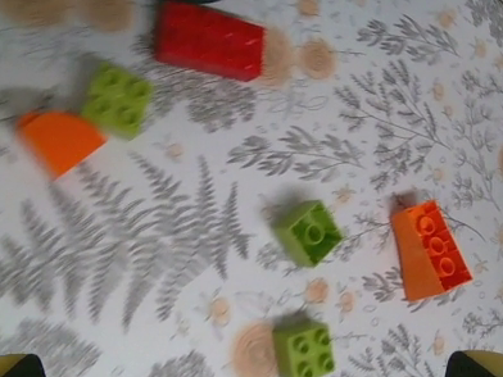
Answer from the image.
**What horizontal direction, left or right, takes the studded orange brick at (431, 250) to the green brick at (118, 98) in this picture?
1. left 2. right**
1. left

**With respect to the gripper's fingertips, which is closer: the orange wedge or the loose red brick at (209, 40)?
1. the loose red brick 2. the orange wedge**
2. the orange wedge

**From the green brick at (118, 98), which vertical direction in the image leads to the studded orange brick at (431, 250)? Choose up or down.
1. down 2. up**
1. down

